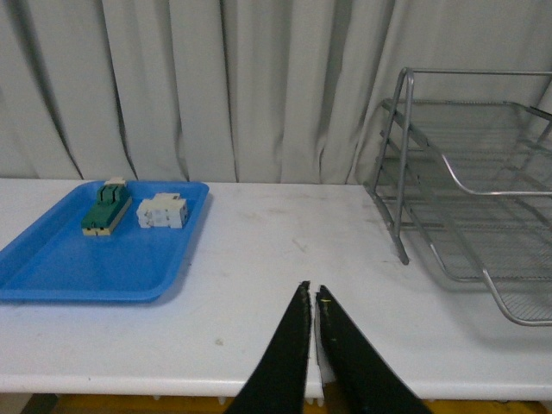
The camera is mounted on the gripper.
> What's the grasp width for the green-and-cream switch at (106, 207)?
[A] 10 centimetres [B] 3 centimetres [C] 6 centimetres
[C] 6 centimetres
> I'm wondering whether the white block at (162, 211) is less wide than 4 centimetres.
[A] No [B] Yes
[A] No
> What depth does the camera see the green-and-cream switch at (106, 207) at?
[A] 60 centimetres [B] 41 centimetres [C] 88 centimetres [D] 129 centimetres
[A] 60 centimetres
> Out of the flat blue tray at (95, 250) and the rack at (466, 185), which is closer in?
[A] the flat blue tray [B] the rack
[B] the rack
